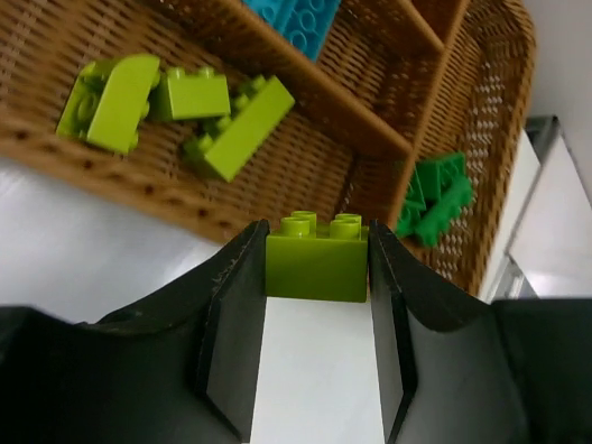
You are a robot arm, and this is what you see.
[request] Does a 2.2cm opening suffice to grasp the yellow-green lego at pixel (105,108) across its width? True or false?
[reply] false
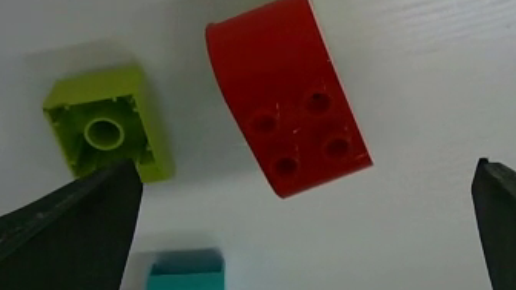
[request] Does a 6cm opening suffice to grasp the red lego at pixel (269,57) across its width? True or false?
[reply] true
